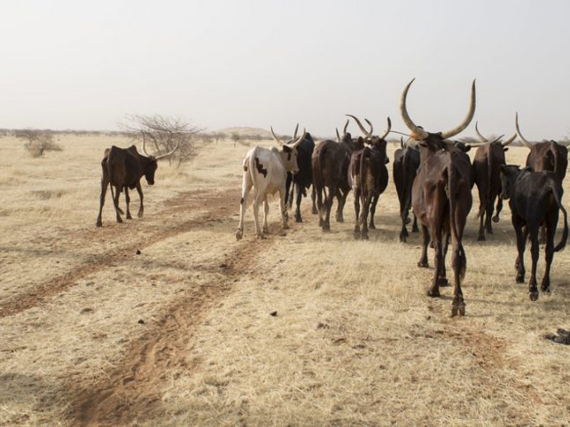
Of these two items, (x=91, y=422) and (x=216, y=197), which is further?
(x=216, y=197)

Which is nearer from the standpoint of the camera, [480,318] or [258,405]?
[258,405]

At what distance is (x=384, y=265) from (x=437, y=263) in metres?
1.44

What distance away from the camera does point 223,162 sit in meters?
30.9

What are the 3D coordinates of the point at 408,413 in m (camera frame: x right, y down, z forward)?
(0.87, 1.42, 3.45)

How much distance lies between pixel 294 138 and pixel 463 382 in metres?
9.39

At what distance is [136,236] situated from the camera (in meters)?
9.47

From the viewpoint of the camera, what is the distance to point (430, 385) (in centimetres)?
383

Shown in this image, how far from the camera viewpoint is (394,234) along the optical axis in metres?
9.90

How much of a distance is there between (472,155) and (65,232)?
2997 centimetres

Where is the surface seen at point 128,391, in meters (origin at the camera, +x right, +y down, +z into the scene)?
(-1.23, 1.40, 3.77)

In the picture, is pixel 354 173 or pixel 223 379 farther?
pixel 354 173

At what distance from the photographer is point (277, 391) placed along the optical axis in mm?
3705

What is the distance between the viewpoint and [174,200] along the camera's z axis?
14442 mm

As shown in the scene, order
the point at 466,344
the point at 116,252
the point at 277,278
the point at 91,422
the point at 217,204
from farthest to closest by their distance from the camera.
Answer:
the point at 217,204 → the point at 116,252 → the point at 277,278 → the point at 466,344 → the point at 91,422

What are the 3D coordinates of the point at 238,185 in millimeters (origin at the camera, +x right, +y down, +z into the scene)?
(-1826, -1083, 18690)

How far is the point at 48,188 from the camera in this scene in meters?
15.4

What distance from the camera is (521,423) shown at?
11.1 feet

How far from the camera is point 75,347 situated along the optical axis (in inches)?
175

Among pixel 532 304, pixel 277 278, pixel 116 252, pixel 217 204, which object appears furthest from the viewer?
pixel 217 204

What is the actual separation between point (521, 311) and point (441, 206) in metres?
1.45

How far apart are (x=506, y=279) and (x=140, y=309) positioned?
15.7 ft

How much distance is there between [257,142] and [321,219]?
184 ft
